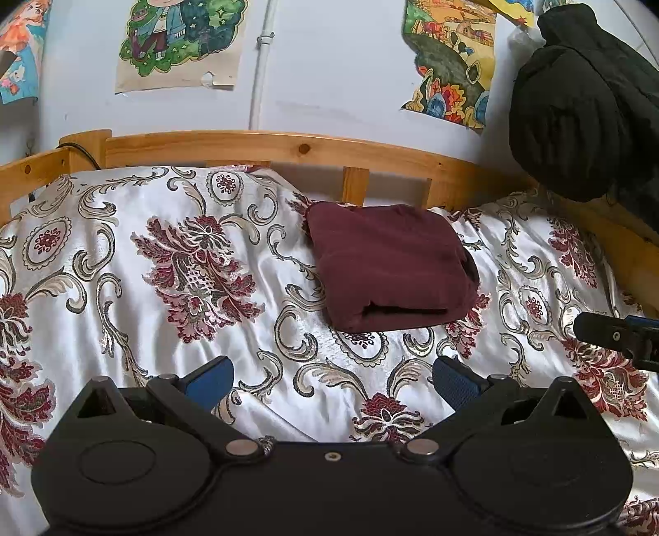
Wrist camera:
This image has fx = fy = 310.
depth of the floral bedspread at (123,264) 258 mm
How far from the camera would you say the wooden headboard at (263,144) is? 502 mm
Does the spot at (254,306) fall at a range of less than 250 mm from the camera? Yes or no? No
The spot at (105,160) closer than the spot at (102,349)? Yes or no? No
Out of the spot at (115,319) and the spot at (292,183), which one is the farther away? The spot at (292,183)
What's the distance from my viewpoint to the spot at (115,354)? 204 mm
